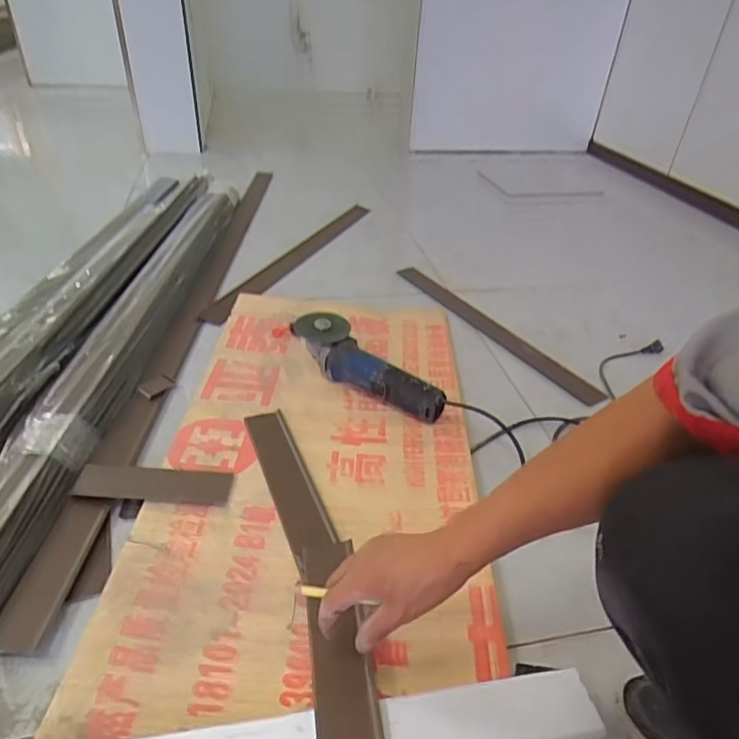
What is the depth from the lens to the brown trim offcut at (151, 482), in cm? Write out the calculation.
Edge pixels: (77, 479), (231, 490)
Actual size across the view ≈ 20.8 cm
Size in the image = √((231 - 77)² + (490 - 479)²) = 154 px
Focal length ≈ 540 px
Distance = focal length · actual size / size in the image = 540 · 20.8 / 154 = 72.9 cm
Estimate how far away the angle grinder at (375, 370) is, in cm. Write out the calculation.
Edge pixels: (296, 318), (435, 421)
Actual size across the view ≈ 29.5 cm
Size in the image = √((435 - 296)² + (421 - 318)²) = 173 px
Distance = focal length · actual size / size in the image = 540 · 29.5 / 173 = 92.1 cm
